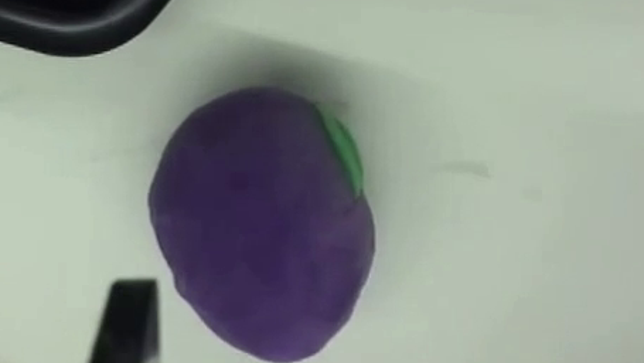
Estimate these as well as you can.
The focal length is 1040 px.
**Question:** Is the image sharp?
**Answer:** No, it's fairly soft and blurry

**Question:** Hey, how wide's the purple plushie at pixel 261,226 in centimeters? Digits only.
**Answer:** 6.5

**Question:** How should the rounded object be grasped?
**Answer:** Gently, across its narrower sides

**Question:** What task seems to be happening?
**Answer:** Probably picking up the purple object

